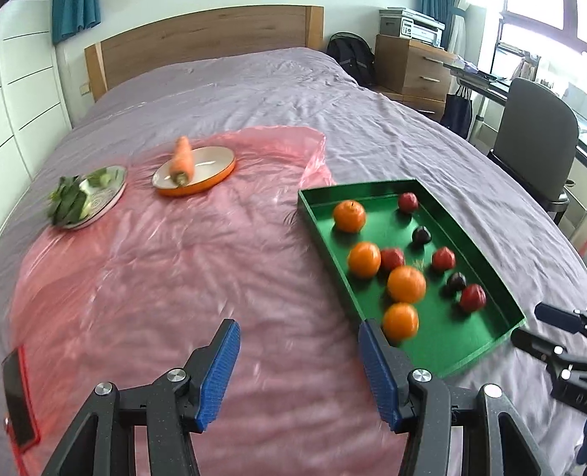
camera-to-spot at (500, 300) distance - 10 inches.
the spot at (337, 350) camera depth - 9 inches.
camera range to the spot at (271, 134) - 20 inches.
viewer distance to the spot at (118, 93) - 39 inches.
